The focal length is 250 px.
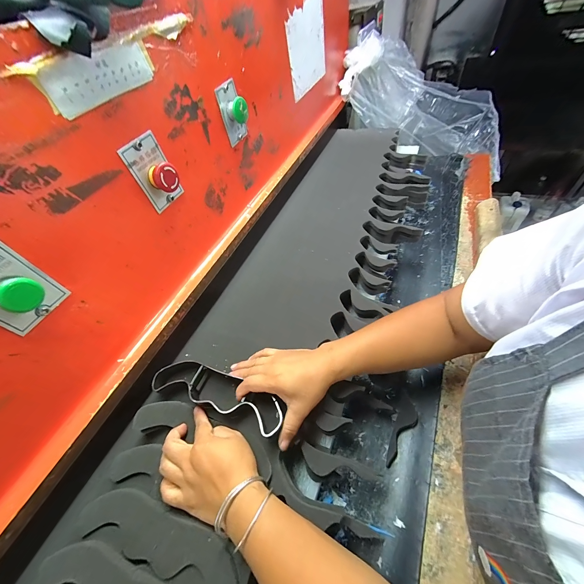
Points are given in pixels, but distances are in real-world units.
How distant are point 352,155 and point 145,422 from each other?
0.95 meters

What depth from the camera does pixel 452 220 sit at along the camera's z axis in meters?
0.67

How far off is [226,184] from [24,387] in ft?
1.36

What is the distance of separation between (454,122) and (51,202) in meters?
1.18

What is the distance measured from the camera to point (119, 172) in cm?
31.3

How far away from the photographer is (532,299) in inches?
9.15

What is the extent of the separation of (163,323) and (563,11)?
105.57 inches

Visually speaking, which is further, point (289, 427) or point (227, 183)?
point (227, 183)

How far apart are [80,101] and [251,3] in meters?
0.37

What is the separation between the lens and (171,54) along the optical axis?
335mm

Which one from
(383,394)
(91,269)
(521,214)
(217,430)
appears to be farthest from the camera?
(521,214)

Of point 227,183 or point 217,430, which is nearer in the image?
point 217,430

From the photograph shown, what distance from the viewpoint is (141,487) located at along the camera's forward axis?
330mm

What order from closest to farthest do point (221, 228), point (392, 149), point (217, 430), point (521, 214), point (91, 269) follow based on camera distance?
point (91, 269)
point (217, 430)
point (221, 228)
point (392, 149)
point (521, 214)

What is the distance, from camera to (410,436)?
0.40 m

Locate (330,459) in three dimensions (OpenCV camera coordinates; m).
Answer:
(0.053, 0.226, 0.343)

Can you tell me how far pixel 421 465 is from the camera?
0.37 metres

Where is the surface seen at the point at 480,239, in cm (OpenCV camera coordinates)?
(43.5, -12.2, 58.4)

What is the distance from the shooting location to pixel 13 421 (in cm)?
27.4

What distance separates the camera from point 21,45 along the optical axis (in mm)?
219

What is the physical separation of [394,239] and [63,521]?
0.74m

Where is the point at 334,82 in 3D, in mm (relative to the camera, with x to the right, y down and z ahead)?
(152, -742, 896)

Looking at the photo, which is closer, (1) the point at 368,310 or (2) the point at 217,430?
(2) the point at 217,430
